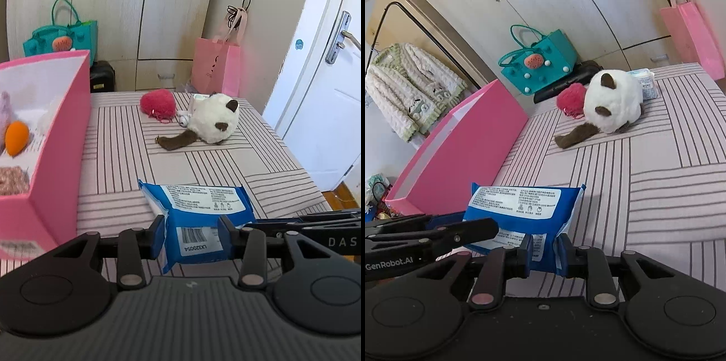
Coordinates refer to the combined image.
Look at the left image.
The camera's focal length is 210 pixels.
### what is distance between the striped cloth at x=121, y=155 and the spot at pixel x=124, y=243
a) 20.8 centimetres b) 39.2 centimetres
a

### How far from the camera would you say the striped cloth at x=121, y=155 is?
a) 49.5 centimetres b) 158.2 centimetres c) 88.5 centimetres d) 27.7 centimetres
d

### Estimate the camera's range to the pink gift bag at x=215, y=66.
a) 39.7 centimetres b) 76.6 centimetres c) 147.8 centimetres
b

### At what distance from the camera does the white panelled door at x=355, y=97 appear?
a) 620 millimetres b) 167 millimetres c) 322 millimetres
a

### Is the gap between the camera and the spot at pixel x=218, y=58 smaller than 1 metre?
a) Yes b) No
a

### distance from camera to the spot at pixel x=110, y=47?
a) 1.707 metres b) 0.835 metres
b

